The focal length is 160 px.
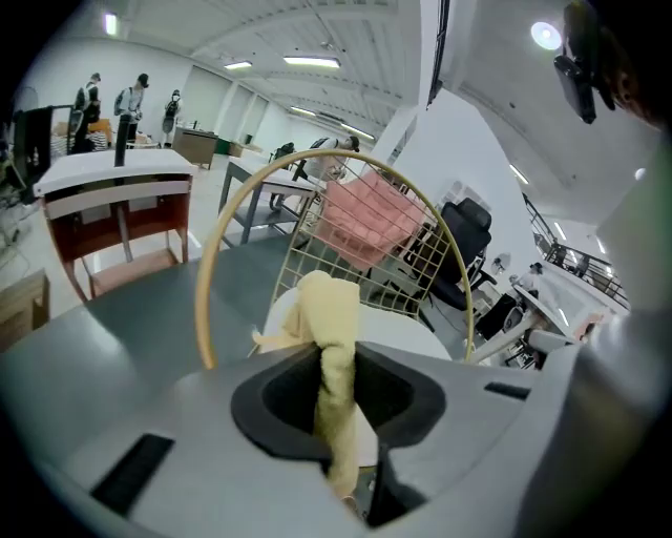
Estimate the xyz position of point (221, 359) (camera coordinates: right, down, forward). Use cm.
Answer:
(-41.6, 34.7, 45.0)

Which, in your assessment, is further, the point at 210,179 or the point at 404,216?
the point at 210,179

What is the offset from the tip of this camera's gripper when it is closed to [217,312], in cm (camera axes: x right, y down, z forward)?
(-51.1, 15.1, 46.1)

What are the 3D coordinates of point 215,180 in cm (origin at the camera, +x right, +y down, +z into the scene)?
(-226.4, -161.3, 235.4)

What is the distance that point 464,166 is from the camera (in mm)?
2337

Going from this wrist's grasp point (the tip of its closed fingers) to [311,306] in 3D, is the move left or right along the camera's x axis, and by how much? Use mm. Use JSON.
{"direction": "left", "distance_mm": 24}

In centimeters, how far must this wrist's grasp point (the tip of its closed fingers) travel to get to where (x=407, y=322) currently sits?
33.8

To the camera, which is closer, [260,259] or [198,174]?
[260,259]

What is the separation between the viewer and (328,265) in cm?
134.7

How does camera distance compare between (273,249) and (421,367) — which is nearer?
(421,367)

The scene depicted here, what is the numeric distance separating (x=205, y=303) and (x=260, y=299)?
704 mm

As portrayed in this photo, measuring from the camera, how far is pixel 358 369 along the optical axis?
0.092 meters

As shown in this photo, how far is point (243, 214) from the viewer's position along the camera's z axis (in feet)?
3.243

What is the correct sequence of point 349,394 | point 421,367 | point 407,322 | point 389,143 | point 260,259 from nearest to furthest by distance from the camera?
point 421,367 → point 349,394 → point 407,322 → point 260,259 → point 389,143

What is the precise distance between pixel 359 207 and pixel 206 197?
86.65 inches

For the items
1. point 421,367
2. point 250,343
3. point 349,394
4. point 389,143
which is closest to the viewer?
point 421,367

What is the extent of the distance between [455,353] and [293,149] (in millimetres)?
5522

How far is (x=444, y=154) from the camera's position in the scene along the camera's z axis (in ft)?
7.963

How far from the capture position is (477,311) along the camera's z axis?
2604 mm

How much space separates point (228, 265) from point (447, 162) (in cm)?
391.6

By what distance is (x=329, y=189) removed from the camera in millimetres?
960

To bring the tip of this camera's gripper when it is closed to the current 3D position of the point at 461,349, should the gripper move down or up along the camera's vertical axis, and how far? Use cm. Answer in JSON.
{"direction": "down", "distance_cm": 88.2}

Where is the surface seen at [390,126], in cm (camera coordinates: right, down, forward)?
(88.5, -223.8, 198.2)

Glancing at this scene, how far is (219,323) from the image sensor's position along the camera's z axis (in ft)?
1.791

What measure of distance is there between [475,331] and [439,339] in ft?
4.570

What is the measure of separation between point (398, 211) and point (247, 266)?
1248 millimetres

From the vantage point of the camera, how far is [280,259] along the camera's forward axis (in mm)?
1070
